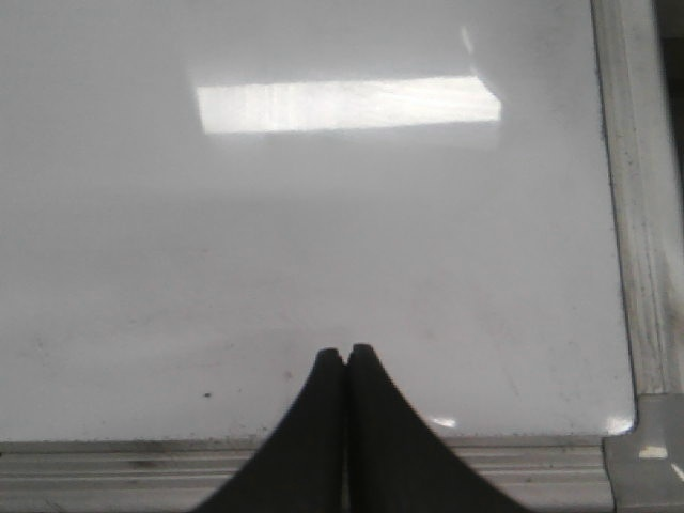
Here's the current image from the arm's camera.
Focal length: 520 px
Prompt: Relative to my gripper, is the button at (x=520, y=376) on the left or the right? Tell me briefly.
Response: I can't see the button here.

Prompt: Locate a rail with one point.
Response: (x=128, y=464)

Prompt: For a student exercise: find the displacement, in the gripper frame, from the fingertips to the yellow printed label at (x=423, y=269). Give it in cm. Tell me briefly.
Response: The camera can't see the yellow printed label from here.

